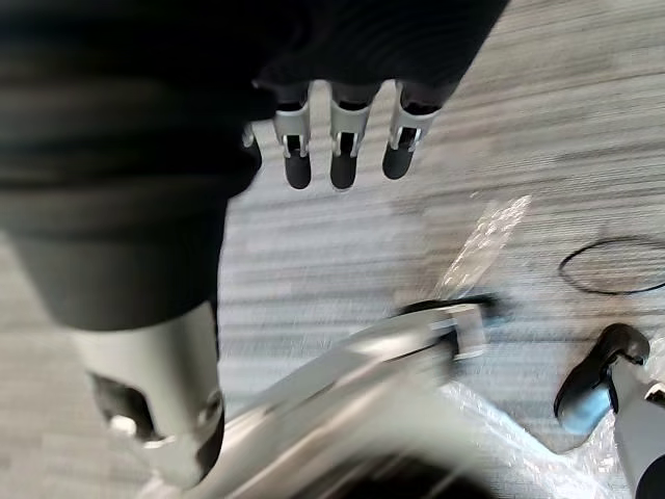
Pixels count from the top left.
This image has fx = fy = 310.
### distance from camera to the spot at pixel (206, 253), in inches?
2.5 inches.

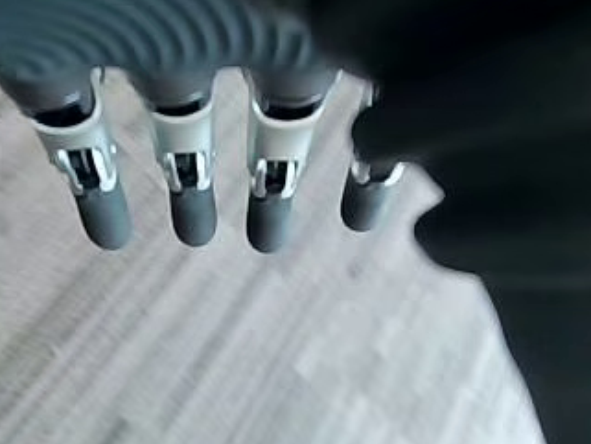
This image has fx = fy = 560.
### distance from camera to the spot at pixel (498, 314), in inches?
2.8 inches.

